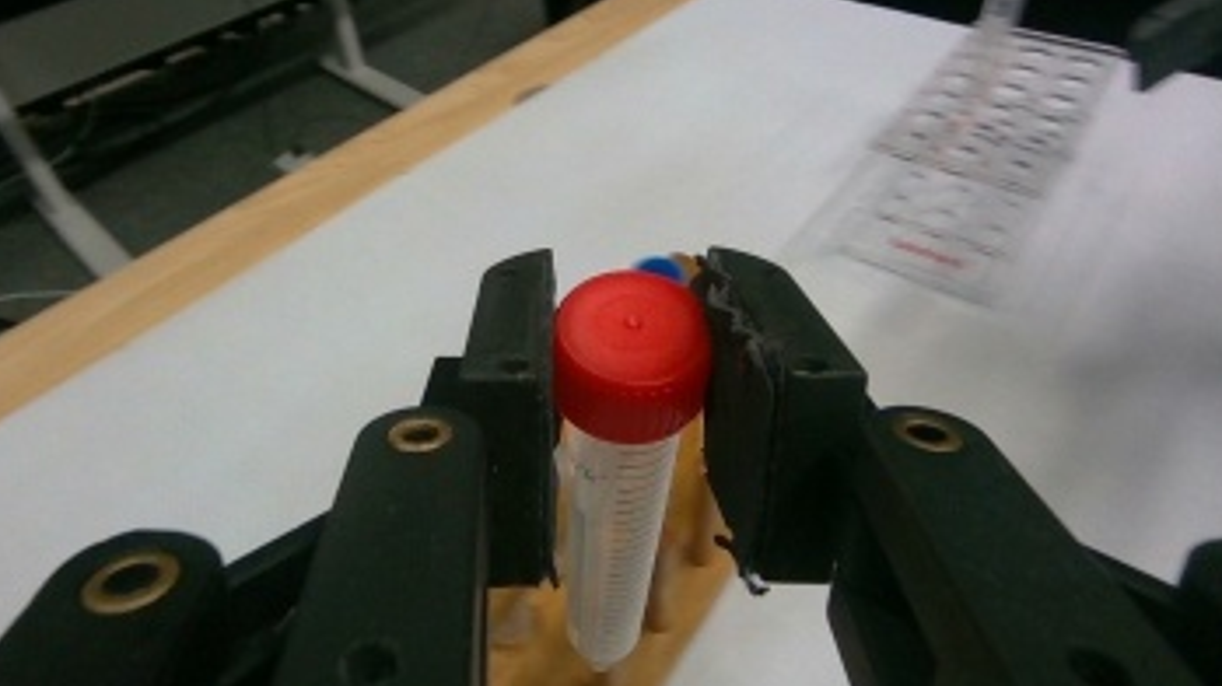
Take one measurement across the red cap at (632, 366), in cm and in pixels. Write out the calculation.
True span ≈ 2.3 cm
Endpoints: (632, 271), (632, 442)
Apparent span = 442 - 271 = 171 px
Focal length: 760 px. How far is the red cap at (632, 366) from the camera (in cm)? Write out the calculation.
Distance from the camera = focal length × true span / apparent span = 760 × 2.3 / 171 = 10.2 cm
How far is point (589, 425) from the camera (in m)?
0.095
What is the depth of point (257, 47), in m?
2.140
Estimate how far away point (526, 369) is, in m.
0.079
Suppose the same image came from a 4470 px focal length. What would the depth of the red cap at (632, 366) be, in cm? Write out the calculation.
Distance from the camera = focal length × true span / apparent span = 4470 × 2.3 / 171 = 60.1 cm
